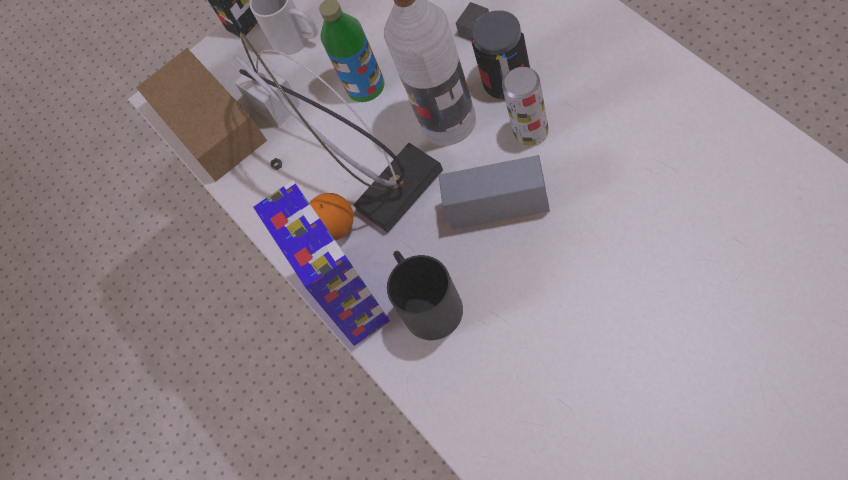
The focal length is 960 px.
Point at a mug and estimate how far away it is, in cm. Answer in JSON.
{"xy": [422, 293], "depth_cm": 136.5}
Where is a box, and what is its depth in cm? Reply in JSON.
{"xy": [202, 114], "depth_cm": 149.8}
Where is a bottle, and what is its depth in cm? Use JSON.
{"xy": [350, 53], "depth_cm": 142.2}
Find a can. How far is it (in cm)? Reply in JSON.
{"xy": [525, 105], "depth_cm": 133.5}
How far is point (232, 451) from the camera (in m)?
2.23
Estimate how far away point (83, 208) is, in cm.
262.1
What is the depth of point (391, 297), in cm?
127.5
